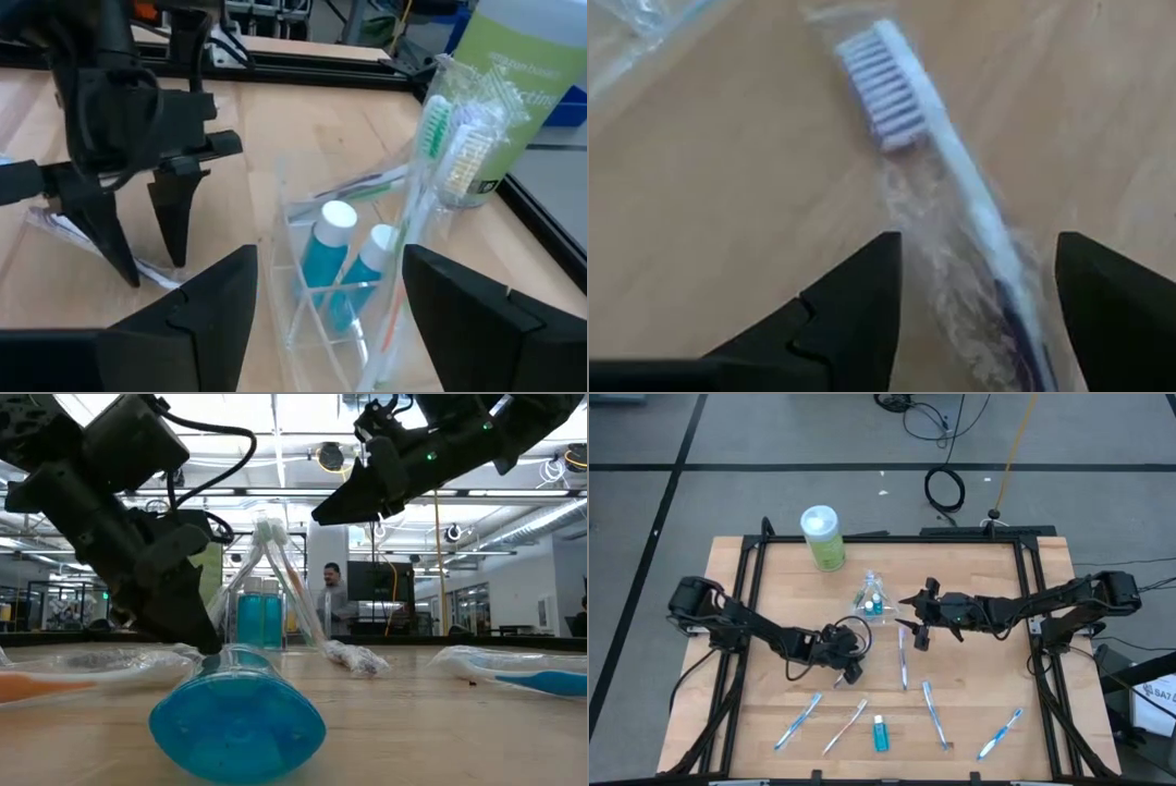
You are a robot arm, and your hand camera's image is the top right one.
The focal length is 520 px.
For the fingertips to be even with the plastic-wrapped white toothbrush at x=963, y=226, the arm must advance 0.007 metres.
